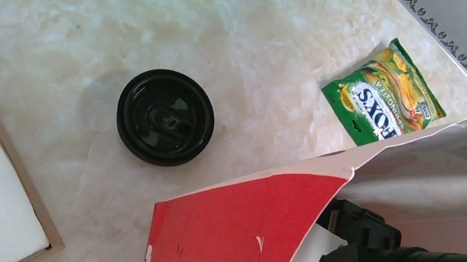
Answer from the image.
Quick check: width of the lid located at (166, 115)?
around 8.9 centimetres
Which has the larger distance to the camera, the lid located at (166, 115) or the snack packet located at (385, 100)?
the snack packet
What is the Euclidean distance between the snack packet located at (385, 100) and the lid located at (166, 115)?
around 28.1 centimetres
